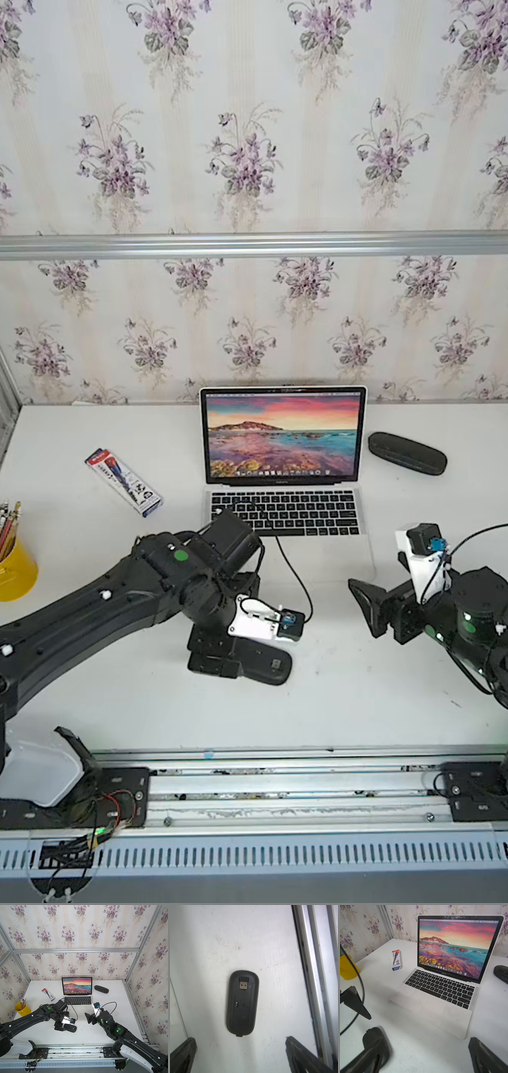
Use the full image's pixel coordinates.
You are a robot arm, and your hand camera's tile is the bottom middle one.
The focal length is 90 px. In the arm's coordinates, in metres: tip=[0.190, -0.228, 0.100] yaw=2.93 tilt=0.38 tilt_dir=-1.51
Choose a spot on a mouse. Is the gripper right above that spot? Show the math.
Mouse: pixel (242, 1003)
Where the gripper would land: (245, 1014)
Gap right in the image ≈ -0.006 m
Gap up in the image ≈ 0.018 m
Image right, in the arm's axes = (cos(yaw), sin(yaw)) = (cos(2.93), sin(2.93)) = (-0.978, 0.210)
Image up, in the arm's axes = (-sin(yaw), cos(yaw)) = (-0.210, -0.978)
Move = gap right * image right + gap up * image up = -0.006 * (-0.978, 0.210) + 0.018 * (-0.210, -0.978) = (0.002, -0.019) m
Target = tip + move = (0.190, -0.228) + (0.002, -0.019) = (0.192, -0.247) m
Length of the move = sqrt(0.002^2 + (-0.019)^2) = 0.019 m
Lined up (within 0.02 m)? 0.019 < 0.02, so yes
